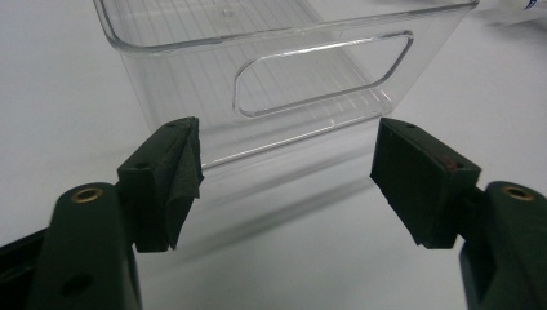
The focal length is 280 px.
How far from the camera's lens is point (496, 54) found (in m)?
0.257

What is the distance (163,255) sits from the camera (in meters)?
0.126

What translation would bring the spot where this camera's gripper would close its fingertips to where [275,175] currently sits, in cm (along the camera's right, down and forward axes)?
(-0.4, 1.5, 4.8)

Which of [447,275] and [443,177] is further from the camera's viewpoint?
[447,275]

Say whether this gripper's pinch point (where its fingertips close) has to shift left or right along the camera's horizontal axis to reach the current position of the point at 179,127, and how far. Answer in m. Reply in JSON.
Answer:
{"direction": "left", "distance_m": 0.037}

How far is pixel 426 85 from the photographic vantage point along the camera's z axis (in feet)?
0.712

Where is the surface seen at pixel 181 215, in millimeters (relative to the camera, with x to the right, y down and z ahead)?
(-29, 19, 89)

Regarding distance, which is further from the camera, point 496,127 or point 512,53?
point 512,53

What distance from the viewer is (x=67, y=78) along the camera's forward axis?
16.8cm

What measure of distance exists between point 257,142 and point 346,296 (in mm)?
91

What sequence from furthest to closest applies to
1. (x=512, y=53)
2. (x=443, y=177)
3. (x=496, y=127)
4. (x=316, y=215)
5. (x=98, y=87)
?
(x=512, y=53) → (x=496, y=127) → (x=98, y=87) → (x=316, y=215) → (x=443, y=177)

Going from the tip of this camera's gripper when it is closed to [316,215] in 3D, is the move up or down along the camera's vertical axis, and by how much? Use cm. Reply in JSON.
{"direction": "down", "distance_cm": 3.6}

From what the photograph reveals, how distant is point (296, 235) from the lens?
0.140 metres

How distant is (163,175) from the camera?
75mm

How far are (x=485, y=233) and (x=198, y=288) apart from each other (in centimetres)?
10.7

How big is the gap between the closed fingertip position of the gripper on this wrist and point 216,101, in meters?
0.031

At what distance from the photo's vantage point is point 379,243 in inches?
5.69

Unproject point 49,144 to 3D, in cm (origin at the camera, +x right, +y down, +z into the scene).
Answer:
(-11.7, -0.6, 14.4)

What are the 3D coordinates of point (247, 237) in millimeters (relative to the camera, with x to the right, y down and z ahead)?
(-13, 39, 136)

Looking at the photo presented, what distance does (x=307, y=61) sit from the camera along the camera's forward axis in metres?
0.208

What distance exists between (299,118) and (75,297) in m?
0.147

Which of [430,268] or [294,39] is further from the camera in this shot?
[430,268]

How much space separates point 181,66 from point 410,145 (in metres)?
0.075

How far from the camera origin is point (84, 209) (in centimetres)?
6.6

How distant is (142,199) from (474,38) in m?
0.322

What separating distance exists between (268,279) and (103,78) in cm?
15.4

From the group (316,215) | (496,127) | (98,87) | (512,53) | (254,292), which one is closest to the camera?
(254,292)
